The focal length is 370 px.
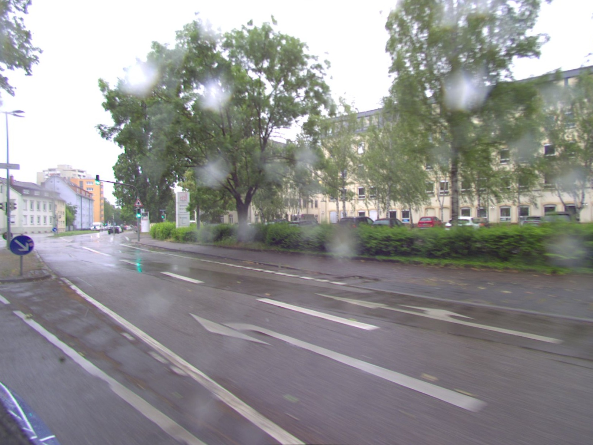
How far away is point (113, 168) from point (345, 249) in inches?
2655

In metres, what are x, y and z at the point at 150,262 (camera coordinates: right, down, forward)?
(-6.38, 1.71, 16.47)

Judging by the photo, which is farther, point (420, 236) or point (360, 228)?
point (360, 228)

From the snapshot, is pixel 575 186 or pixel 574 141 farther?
pixel 575 186

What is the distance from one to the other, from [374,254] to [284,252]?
527cm

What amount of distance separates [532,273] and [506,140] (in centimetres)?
479

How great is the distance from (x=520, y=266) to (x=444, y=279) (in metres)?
2.66

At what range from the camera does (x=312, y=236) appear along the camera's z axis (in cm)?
1777

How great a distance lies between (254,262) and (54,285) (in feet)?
26.1

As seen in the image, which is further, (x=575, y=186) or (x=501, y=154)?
(x=575, y=186)

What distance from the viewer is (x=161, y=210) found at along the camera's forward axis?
7034cm

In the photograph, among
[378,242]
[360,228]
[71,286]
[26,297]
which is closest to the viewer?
[26,297]

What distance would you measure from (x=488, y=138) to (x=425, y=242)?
4.46 m

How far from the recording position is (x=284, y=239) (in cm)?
1932

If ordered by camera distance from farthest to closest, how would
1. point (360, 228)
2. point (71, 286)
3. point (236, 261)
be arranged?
point (236, 261) → point (360, 228) → point (71, 286)

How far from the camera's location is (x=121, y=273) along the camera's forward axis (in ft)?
42.3

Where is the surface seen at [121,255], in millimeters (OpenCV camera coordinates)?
(-9867, 1812, 21345)

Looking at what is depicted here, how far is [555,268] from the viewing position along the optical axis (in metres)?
10.6

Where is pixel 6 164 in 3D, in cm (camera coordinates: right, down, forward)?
(-1849, -358, 2436)

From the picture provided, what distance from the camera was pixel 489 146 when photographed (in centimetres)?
1384

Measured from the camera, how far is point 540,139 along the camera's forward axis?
40.5ft

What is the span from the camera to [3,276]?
449 inches

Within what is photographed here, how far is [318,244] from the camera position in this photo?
17.3 metres
